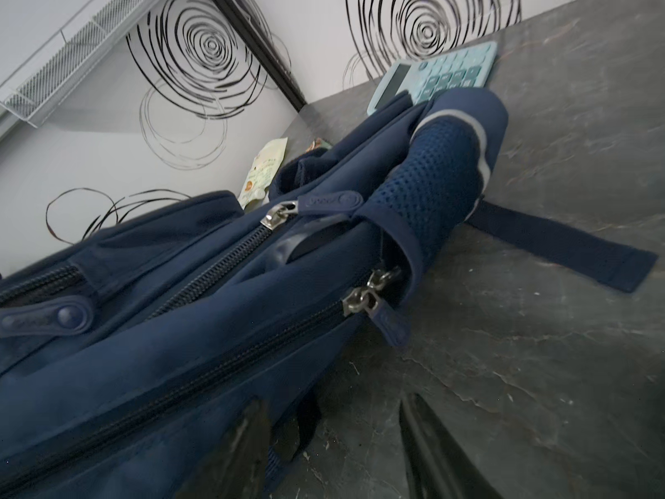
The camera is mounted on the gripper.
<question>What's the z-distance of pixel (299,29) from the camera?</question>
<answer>About 66.1 cm.</answer>
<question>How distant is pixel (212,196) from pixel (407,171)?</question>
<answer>About 11.7 cm.</answer>
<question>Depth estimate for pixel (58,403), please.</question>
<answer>About 8.5 cm.</answer>
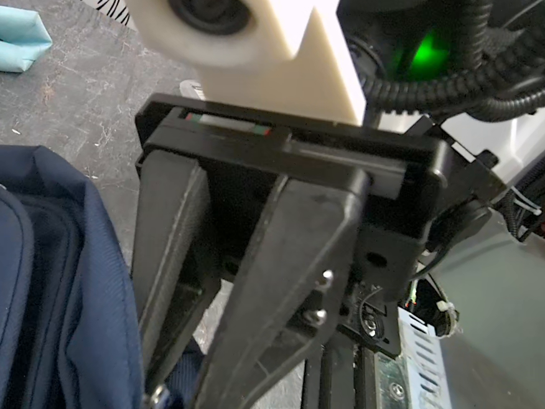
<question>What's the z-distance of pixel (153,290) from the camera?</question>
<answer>About 11.5 cm.</answer>
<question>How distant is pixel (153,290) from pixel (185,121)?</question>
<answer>About 5.7 cm.</answer>
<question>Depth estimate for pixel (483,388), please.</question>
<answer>About 46.0 cm.</answer>
